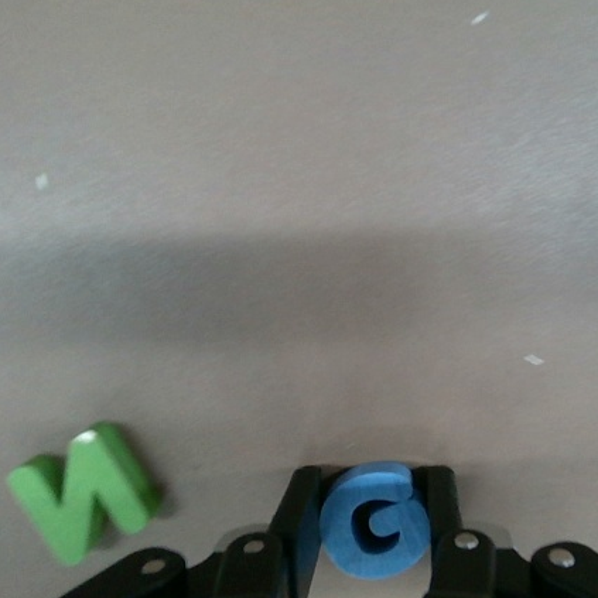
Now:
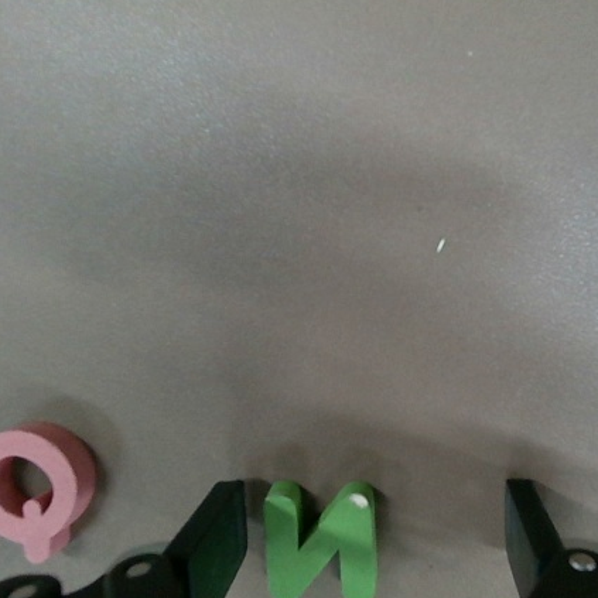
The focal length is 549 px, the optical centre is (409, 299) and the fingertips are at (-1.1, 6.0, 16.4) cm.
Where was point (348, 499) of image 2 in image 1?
[77, 439]
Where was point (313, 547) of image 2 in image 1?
[71, 499]
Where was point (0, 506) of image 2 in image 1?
out of view
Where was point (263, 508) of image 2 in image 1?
[9, 480]
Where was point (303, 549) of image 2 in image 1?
[63, 504]
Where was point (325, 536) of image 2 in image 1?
[76, 483]
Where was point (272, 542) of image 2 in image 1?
[33, 511]
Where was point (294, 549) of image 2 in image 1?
[55, 507]
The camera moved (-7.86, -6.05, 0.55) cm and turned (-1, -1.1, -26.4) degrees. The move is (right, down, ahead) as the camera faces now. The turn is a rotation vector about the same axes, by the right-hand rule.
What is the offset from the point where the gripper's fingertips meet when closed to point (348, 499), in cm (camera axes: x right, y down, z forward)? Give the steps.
Match in image 1: (77, 439)
Lens distortion: small
Corrected for the turn = (77, 439) rotated by (1, 1.1, 26.4) degrees = (67, 270)
Disparity in x = 67 - 348 = -281 px
Pixels from centre = 67 - 409 = -342 px
Depth = (focal length * move right - pixels from centre * move ahead) / disparity = (549 * (-7.86) - (-342) * 0.55) / (-281) = (-4315.14 - (-188.1)) / (-281) = -4127.04 / (-281) = 14.7 cm
Right of the camera = (x - centre x) * depth / focal length = (348 - 409) * 14.7 / 549 = -1.6 cm
Down from the camera = (y - centre y) * depth / focal length = (499 - 299) * 14.7 / 549 = 5.4 cm
From the fingertips = (right, down, depth) - fingertips = (-1.6, 5.4, 14.7) - (-1.1, 6.0, 16.4) = (-0.5, -0.6, -1.7) cm
Between the fingers? yes
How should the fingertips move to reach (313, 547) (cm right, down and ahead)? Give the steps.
Match in image 1: (71, 499)
Lens distortion: small
Corrected for the turn = (71, 499) rotated by (1, 1.1, 26.4) degrees = (36, 321)
Disparity in x = 36 - 313 = -277 px
Pixels from centre = 36 - 409 = -373 px
Depth = (focal length * move right - pixels from centre * move ahead) / disparity = (549 * (-7.86) - (-373) * 0.55) / (-277) = (-4315.14 - (-205.15)) / (-277) = -4109.99 / (-277) = 14.8 cm
Right of the camera = (x - centre x) * depth / focal length = (313 - 409) * 14.8 / 549 = -2.6 cm
Down from the camera = (y - centre y) * depth / focal length = (547 - 299) * 14.8 / 549 = 6.7 cm
From the fingertips = (right, down, depth) - fingertips = (-2.6, 6.7, 14.8) - (-1.1, 6.0, 16.4) = (-1.5, 0.7, -1.6) cm
Between the fingers? yes
